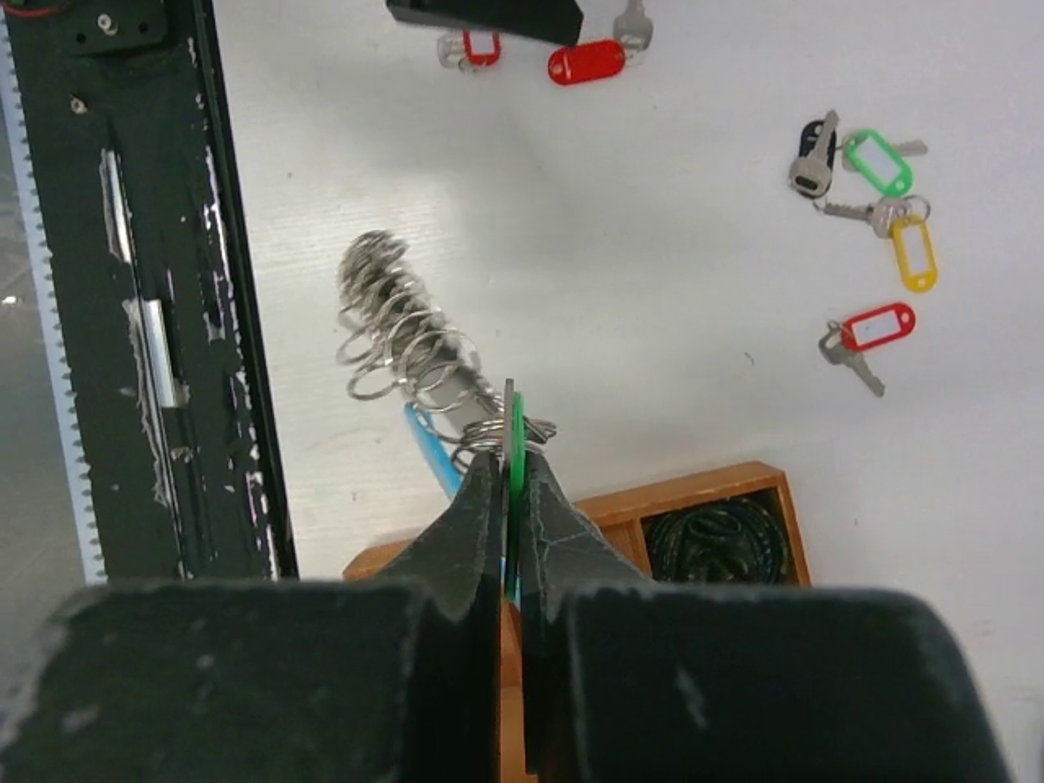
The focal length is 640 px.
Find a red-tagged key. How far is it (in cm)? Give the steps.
Pixel: (592, 61)
Edge pixels: (548, 70), (624, 54)
Apparent size = sqrt((624 - 548)^2 + (70 - 54)^2) = 78 px
Actual size: about 4.8 cm
Depth = focal length * actual size / apparent size = 640 * 4.8 / 78 = 39.4 cm
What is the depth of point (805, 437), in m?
0.403
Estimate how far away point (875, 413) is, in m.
0.402
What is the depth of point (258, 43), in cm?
40.0
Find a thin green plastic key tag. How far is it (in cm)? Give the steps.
Pixel: (875, 159)
Edge pixels: (852, 134), (907, 189)
Apparent size = sqrt((907 - 852)^2 + (189 - 134)^2) = 78 px
Actual size: about 4.9 cm
Depth = focal length * actual size / apparent size = 640 * 4.9 / 78 = 40.2 cm
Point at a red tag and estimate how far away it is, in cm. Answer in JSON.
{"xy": [480, 44], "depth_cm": 39.4}
